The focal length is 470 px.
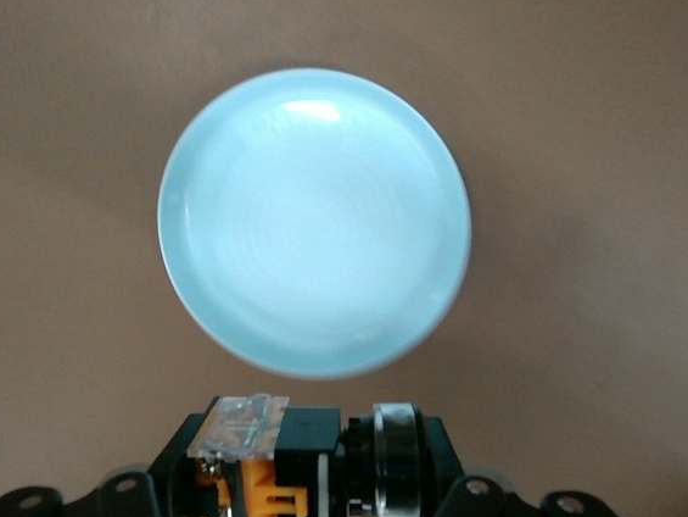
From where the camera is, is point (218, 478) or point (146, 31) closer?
point (218, 478)

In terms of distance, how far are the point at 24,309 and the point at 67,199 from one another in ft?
0.287

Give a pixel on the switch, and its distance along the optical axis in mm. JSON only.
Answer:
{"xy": [297, 474], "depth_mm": 120}

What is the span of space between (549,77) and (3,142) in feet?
1.081

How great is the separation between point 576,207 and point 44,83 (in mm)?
328

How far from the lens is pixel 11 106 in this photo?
28.5 centimetres

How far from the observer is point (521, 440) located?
330mm

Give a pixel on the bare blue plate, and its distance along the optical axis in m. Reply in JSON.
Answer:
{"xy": [315, 218], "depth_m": 0.292}

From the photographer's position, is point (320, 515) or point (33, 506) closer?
point (33, 506)

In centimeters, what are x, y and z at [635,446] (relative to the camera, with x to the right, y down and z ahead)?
(20.6, 13.3, 32.7)

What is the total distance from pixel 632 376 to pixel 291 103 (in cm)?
28.3

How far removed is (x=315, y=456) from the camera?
4.76 inches

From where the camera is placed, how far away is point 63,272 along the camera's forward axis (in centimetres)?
31.3

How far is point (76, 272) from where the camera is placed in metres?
0.312

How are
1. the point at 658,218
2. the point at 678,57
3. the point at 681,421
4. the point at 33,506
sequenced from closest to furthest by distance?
the point at 33,506
the point at 678,57
the point at 658,218
the point at 681,421

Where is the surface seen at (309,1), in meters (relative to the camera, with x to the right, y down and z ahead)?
(-0.019, -0.142, 0.263)

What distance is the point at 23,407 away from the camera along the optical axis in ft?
1.123

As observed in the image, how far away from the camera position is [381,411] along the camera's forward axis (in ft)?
0.463

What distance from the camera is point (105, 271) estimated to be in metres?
0.311
